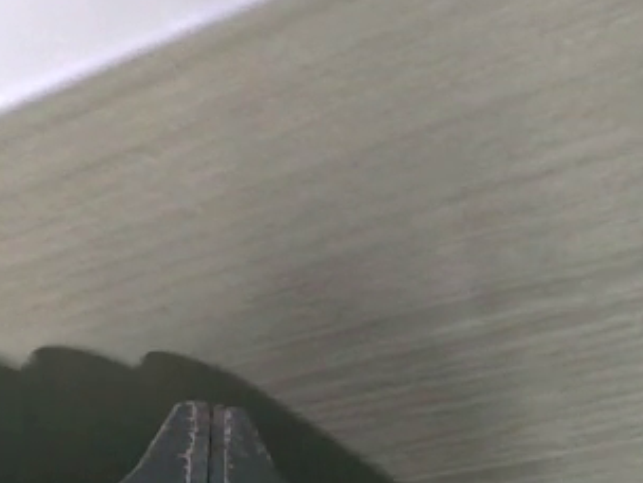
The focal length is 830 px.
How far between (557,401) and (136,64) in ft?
0.718

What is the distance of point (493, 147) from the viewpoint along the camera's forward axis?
303mm

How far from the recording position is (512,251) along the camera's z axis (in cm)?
29.5

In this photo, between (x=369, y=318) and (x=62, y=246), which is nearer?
(x=369, y=318)

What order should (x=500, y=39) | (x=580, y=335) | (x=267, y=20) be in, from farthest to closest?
(x=267, y=20) > (x=500, y=39) > (x=580, y=335)

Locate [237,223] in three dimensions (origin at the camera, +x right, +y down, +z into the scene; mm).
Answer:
(-34, -7, 332)

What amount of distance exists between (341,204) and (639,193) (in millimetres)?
102

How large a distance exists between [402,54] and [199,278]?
11.6cm

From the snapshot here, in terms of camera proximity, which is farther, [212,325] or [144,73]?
[144,73]

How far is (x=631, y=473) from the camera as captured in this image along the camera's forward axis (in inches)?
10.72

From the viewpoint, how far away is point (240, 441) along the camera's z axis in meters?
0.116

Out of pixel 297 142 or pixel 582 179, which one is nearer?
pixel 582 179

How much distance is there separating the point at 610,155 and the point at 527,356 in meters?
0.072

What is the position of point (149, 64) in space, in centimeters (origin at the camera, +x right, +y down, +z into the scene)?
(-7.4, -7.5, 35.7)

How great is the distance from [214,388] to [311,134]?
107mm

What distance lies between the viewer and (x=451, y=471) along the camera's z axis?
0.954ft

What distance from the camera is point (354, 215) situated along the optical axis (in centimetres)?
31.7

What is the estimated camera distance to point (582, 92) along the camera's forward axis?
0.971ft

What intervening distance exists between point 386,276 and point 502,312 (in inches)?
1.71

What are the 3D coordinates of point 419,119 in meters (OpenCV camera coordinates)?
(0.035, -0.044, 0.314)

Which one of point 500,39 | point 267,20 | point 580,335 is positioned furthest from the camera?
point 267,20

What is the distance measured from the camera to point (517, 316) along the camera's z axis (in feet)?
0.956

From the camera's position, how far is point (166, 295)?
33.9cm
